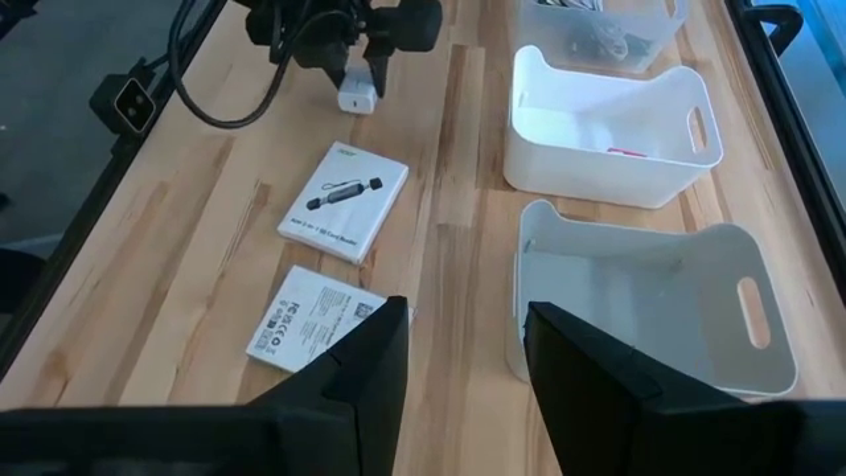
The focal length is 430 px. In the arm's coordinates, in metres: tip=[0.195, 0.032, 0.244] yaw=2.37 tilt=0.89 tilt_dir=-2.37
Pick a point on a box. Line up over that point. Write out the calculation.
Box: pixel (341, 205)
Spot straight below the gripper: (436, 431)
Error right in the picture: about -0.090 m
Error up in the picture: about 0.196 m
Picture right, in the arm's axes = (cos(yaw), sin(yaw)) = (cos(2.37), sin(2.37)) = (-0.717, 0.697)
Picture up, in the arm's axes = (-sin(yaw), cos(yaw)) = (-0.697, -0.717)
Move = error right * picture right + error up * picture up = -0.090 * (-0.717, 0.697) + 0.196 * (-0.697, -0.717) = (-0.072, -0.203) m
Goal = tip + move = (0.195, 0.032) + (-0.072, -0.203) = (0.123, -0.171) m
Distance to move = sqrt((-0.072)^2 + (-0.203)^2) = 0.215 m
Already lined up (within 0.02 m)? 0.215 >= 0.02, so no
